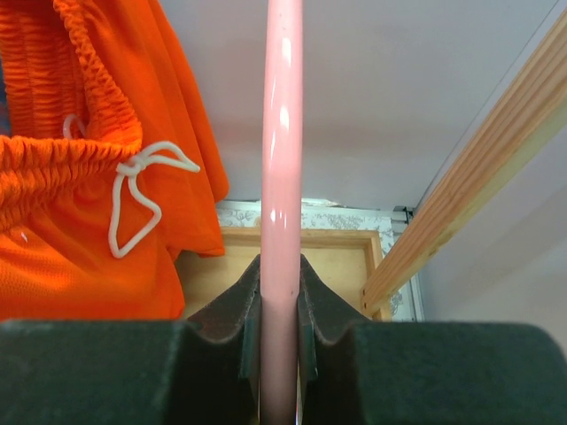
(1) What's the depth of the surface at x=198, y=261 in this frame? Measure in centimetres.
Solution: It's 62.7 cm away.
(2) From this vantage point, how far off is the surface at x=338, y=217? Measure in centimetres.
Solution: Estimated at 72.0 cm.
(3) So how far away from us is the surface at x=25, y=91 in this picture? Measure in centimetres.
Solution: 24.7 cm, roughly.
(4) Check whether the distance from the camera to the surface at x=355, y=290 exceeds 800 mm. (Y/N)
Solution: N
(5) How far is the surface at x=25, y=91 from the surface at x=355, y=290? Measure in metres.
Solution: Straight line: 0.529 m.
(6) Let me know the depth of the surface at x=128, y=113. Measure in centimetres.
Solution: That's 22.3 cm.
